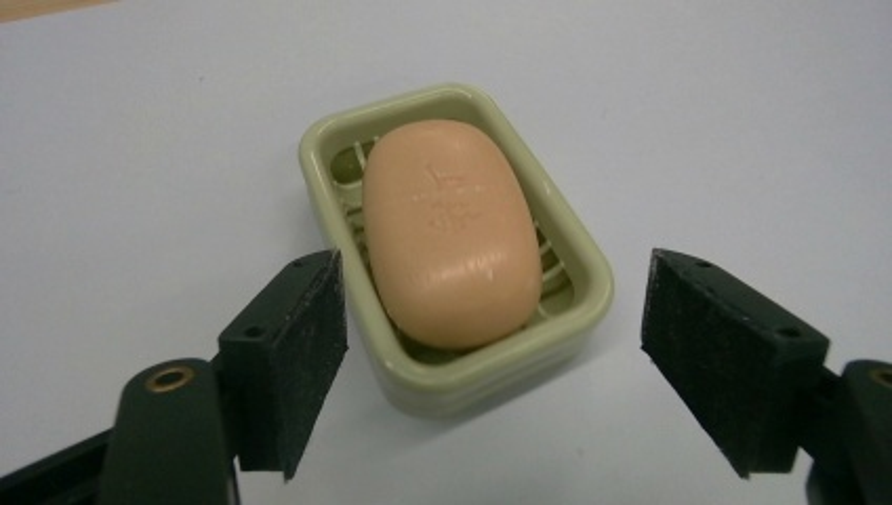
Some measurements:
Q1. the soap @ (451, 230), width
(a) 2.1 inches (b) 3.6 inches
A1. (a)

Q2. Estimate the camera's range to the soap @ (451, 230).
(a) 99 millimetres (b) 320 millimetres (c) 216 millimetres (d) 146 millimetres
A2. (d)

